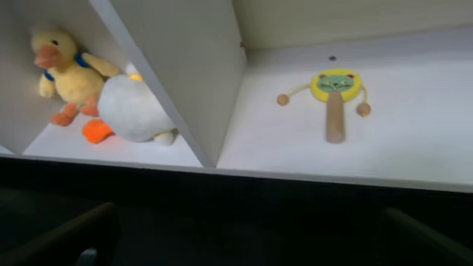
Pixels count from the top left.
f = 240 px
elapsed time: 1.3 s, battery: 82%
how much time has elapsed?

1.3 seconds have elapsed.

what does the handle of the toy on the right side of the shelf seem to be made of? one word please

wood

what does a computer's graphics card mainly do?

renders images for the display

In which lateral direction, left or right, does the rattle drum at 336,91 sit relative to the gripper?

right

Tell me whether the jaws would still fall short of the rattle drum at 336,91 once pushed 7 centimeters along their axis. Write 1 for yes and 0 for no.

1

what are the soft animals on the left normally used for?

cuddling and playing

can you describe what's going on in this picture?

a white shelf with a divider holds a few toys, seen from above a dark area. on the left there are two plush toys, one a yellow duck and the other a pale round one with orange on it. on the right a small yellow and green toy with a handle and two beads lies by itself.

